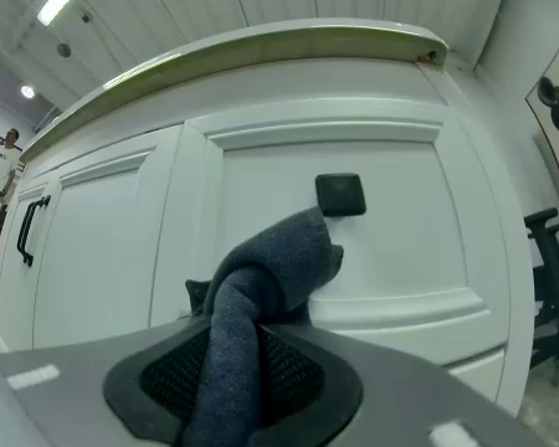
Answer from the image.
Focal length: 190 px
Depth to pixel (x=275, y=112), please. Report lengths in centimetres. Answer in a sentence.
The depth is 15.4 cm.

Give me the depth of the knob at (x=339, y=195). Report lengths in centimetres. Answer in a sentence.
Its depth is about 11.5 cm.

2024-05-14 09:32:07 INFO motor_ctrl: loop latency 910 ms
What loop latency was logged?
910 ms

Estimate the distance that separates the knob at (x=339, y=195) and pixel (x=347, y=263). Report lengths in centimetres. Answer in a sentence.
It's about 4.3 cm.

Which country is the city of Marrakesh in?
Morocco

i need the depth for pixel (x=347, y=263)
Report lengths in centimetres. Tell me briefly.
Somewhere near 11.8 cm.

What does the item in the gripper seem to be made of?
It seems to be made of a soft, fuzzy fabric.

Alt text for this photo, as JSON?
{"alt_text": "A gripper holding a dark blue-grey cloth in front of white cabinet doors with black hardware"}

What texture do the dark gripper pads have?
A fine grid-like texture

